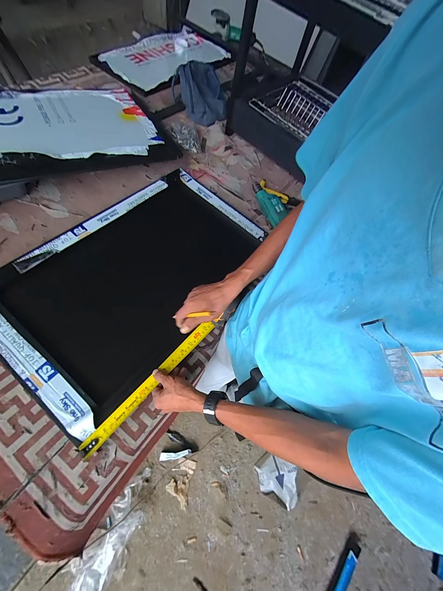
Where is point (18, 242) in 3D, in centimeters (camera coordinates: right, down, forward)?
(-53.2, -13.8, 59.2)

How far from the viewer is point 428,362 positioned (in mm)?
164

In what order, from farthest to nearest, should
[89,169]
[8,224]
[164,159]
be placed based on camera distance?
[164,159], [89,169], [8,224]

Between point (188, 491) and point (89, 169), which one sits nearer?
point (89, 169)

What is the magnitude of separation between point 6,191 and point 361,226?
2.674 feet

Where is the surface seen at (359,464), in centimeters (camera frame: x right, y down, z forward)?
(14.1, 17.2, 23.2)

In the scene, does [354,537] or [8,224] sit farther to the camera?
[354,537]

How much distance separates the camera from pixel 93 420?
0.428m

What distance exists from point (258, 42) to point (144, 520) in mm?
2540

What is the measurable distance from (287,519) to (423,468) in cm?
120.0

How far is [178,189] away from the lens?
0.750 m

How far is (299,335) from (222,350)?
0.994 ft

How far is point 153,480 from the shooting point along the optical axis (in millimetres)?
997

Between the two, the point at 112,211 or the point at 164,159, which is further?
the point at 164,159

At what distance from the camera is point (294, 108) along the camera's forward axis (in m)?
0.955

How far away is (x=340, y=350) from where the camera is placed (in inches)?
10.20

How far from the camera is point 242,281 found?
424 mm

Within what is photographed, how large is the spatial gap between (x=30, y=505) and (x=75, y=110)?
3.494 ft

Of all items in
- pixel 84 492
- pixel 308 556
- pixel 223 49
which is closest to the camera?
pixel 84 492

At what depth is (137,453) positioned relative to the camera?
46.9 centimetres

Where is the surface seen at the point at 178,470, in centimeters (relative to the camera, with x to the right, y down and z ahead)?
(-19.2, 79.2, 102.3)

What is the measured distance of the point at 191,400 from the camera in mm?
418

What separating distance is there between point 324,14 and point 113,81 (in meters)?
0.829
